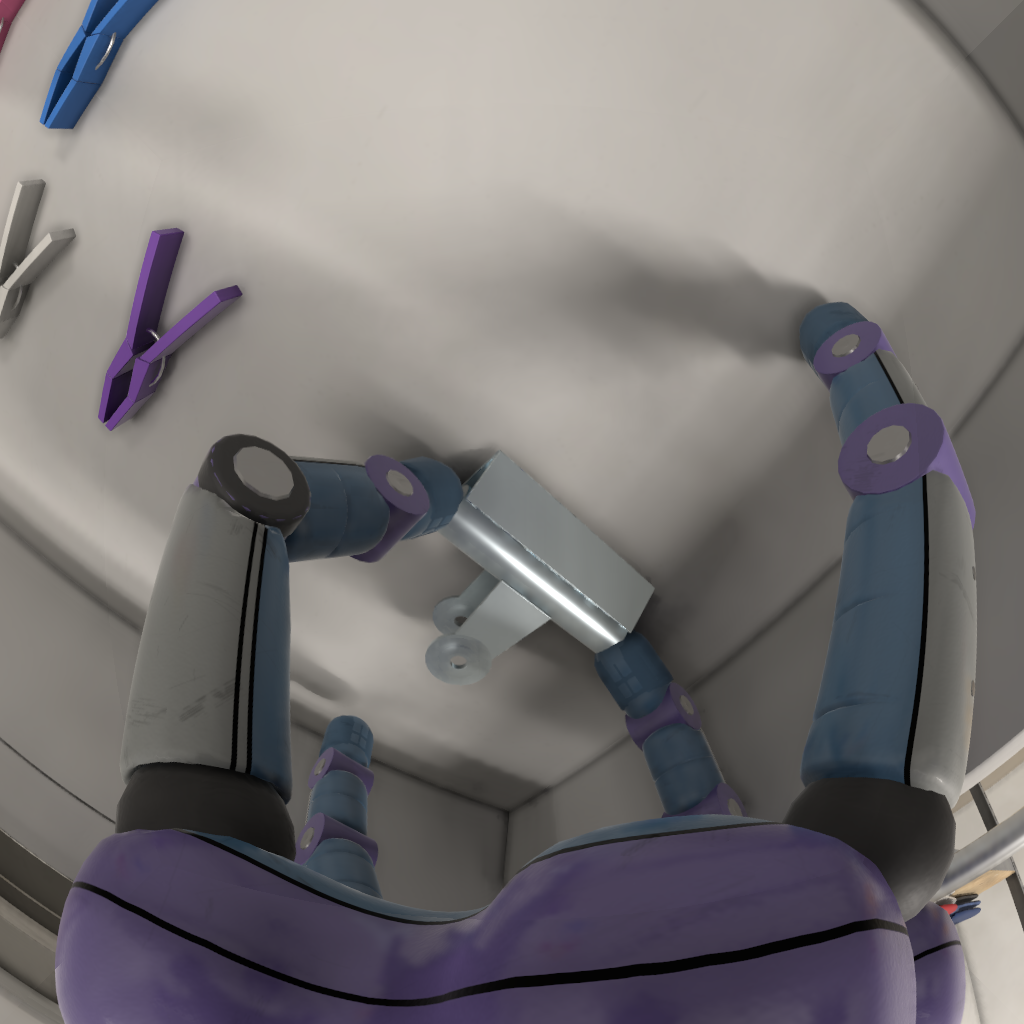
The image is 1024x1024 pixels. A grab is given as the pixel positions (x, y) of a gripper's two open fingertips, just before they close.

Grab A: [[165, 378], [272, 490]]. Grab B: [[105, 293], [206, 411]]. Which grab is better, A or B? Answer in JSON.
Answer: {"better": "B", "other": "finger_hits_object"}

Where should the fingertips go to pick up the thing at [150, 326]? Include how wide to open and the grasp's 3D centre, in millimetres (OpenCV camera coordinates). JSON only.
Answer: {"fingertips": [[122, 307], [194, 383]], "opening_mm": 42, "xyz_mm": [-122, -57, 142]}

